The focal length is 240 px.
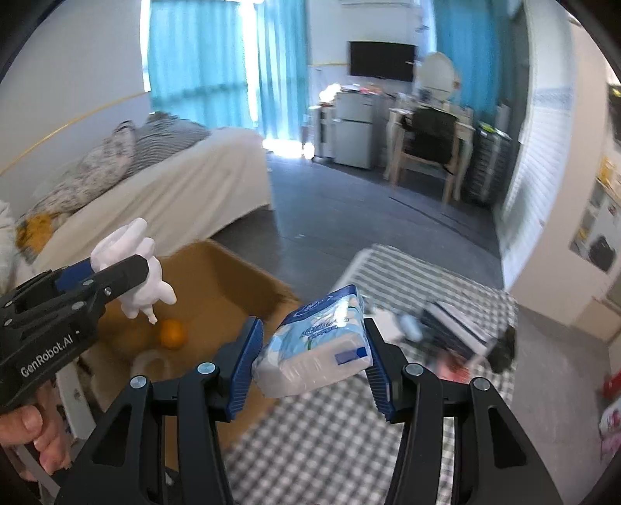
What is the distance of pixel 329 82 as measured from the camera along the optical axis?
2176 mm

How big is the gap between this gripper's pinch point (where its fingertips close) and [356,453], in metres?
0.23

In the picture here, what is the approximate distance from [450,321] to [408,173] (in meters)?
2.35

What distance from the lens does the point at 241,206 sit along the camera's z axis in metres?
1.39

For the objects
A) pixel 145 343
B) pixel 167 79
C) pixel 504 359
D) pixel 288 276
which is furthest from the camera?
pixel 167 79

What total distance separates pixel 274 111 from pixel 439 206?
2541 millimetres

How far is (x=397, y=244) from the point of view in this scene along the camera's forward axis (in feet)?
4.46

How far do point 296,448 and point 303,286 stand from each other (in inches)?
36.60

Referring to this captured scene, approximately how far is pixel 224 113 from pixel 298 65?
1.15m

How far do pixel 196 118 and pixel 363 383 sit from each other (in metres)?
3.08

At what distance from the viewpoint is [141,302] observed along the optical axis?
0.436ft

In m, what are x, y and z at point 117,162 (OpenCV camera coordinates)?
(-0.995, -0.507, 0.851)

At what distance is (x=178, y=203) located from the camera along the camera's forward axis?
3.307 ft

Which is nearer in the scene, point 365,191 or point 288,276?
point 288,276

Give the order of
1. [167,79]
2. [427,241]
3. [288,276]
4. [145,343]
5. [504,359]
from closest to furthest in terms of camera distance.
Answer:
[504,359] → [145,343] → [288,276] → [427,241] → [167,79]

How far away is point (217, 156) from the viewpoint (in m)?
1.11

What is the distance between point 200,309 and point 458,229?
1677 mm

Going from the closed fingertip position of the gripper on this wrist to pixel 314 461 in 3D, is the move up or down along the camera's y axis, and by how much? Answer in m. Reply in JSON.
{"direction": "down", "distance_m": 0.207}

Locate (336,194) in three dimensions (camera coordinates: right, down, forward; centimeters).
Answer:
(20.6, -52.9, 186.9)

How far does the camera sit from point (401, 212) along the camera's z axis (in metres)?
1.64

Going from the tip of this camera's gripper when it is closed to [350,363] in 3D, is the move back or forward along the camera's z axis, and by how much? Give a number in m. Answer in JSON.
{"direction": "back", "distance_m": 0.046}

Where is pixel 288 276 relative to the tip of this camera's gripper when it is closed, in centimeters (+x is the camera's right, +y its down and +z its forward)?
(-11.3, 4.1, 107.3)

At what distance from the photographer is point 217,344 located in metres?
0.39

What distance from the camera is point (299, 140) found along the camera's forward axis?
9.455ft

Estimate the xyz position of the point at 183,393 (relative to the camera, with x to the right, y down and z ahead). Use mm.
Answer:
(-41, 43, 60)

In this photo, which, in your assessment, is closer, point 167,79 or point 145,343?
point 145,343

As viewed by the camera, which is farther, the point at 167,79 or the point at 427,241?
the point at 167,79
